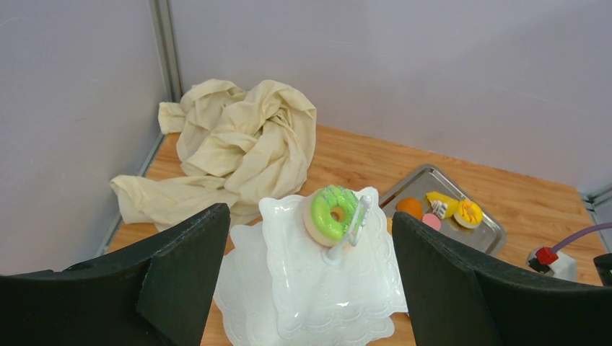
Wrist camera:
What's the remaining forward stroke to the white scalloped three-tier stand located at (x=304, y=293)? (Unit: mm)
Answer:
28 mm in the pointing direction.
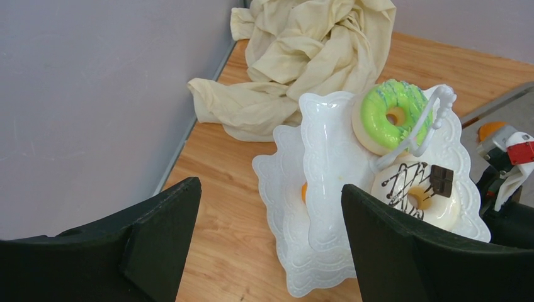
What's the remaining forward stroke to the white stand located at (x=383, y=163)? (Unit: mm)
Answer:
63 mm in the pointing direction.
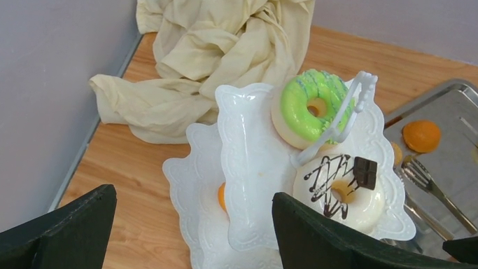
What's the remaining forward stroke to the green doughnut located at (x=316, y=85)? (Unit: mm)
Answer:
120 mm in the pointing direction.
